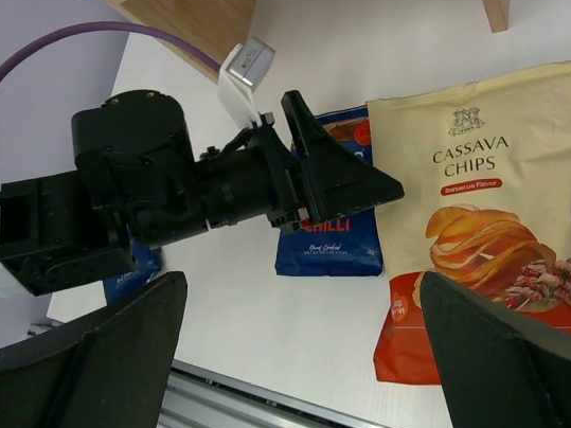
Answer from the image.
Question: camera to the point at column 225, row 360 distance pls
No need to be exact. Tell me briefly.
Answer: Estimated at 51 cm.

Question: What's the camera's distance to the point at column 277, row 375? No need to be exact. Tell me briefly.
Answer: Somewhere near 46 cm.

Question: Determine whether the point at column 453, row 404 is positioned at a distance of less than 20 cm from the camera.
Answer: Yes

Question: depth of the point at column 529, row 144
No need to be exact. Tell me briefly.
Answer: Maybe 33 cm.

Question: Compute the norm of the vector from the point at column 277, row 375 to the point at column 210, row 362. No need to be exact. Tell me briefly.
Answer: My estimate is 11 cm.

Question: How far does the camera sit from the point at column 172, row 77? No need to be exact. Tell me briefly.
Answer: Maybe 77 cm.

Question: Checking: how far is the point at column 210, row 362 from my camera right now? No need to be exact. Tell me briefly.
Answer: Somewhere near 52 cm.

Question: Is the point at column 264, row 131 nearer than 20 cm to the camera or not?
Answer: No

